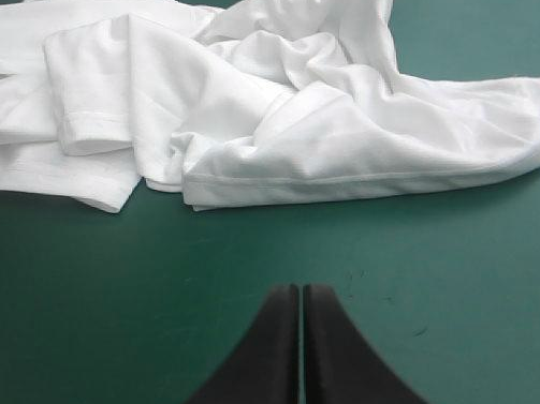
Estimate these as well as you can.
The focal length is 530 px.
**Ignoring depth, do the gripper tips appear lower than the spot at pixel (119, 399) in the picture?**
no

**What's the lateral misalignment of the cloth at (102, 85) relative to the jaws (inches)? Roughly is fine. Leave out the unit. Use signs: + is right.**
-5

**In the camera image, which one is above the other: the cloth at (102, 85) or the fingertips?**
the cloth at (102, 85)

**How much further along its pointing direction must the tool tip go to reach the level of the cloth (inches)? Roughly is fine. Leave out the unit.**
11

